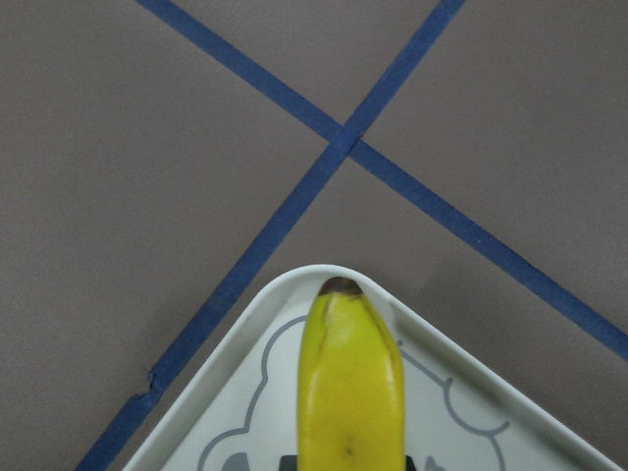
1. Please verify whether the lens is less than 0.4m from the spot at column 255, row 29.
Yep
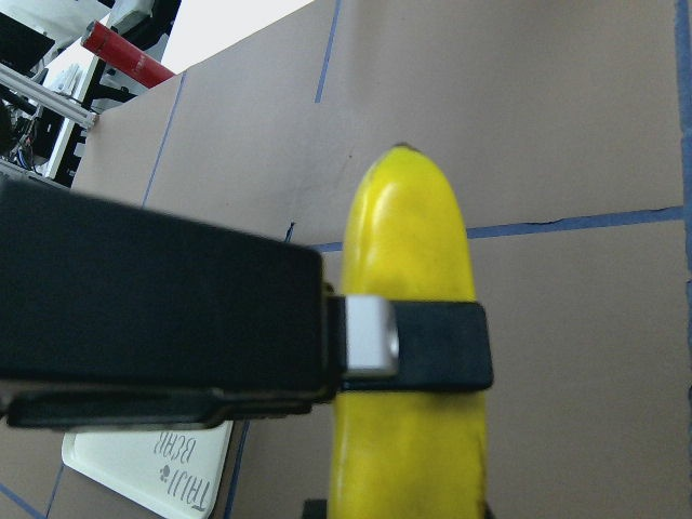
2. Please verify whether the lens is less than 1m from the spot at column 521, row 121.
Yep
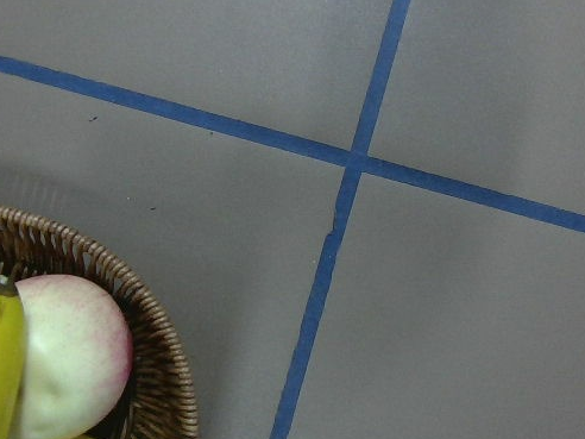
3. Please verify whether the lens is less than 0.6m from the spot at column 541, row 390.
Yep
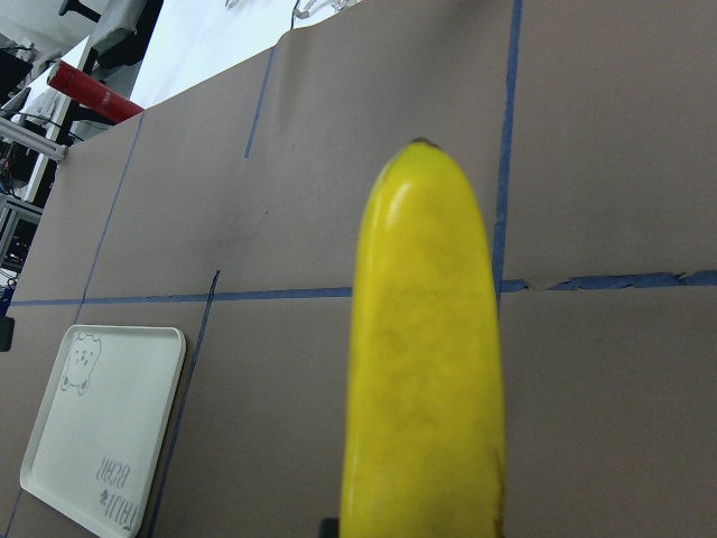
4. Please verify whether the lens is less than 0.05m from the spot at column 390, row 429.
Nope
